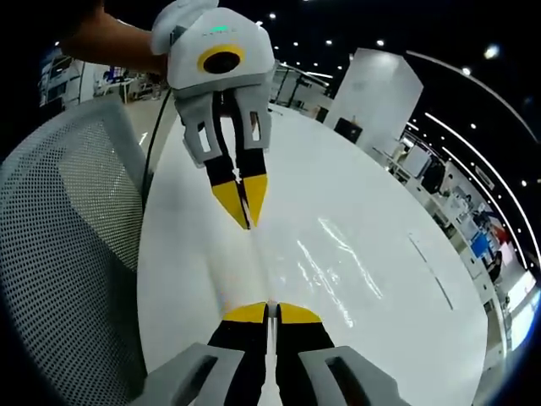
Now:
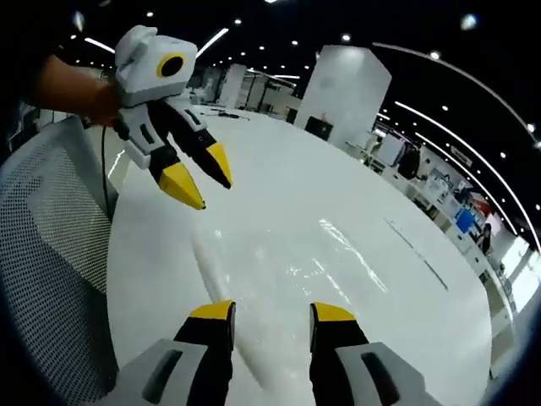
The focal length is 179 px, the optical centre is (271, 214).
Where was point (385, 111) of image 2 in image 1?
[414, 120]
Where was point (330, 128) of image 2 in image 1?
[359, 131]
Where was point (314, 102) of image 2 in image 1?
[346, 104]
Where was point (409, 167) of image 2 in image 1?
[433, 181]
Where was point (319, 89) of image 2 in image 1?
[352, 91]
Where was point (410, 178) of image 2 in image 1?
[432, 193]
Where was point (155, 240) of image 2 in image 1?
[191, 226]
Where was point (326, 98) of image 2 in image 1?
[358, 101]
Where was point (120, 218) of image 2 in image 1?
[154, 201]
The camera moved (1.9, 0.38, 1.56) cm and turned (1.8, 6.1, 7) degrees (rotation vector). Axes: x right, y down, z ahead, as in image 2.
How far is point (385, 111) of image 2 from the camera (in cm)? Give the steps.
In image 1: (414, 120)
Lens distortion: too large to triangulate
Depth by eye ~ 380.0 cm
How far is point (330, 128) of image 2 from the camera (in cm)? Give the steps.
In image 1: (359, 131)
Lens distortion: too large to triangulate
Depth by eye ~ 218.8 cm
